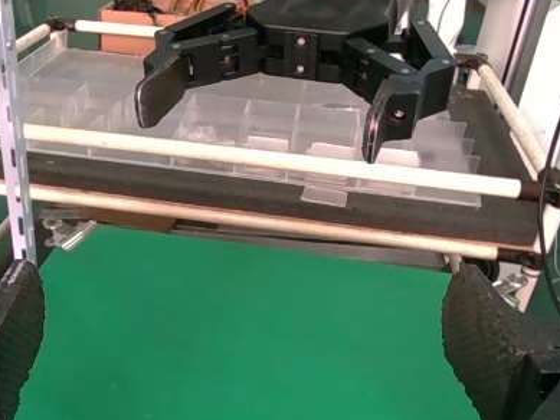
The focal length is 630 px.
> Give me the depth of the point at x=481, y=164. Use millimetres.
1144mm
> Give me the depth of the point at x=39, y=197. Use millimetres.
1062mm
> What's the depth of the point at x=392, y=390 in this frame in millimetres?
661mm
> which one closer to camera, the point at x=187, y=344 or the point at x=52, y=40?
the point at x=187, y=344
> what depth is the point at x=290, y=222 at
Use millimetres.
1040mm
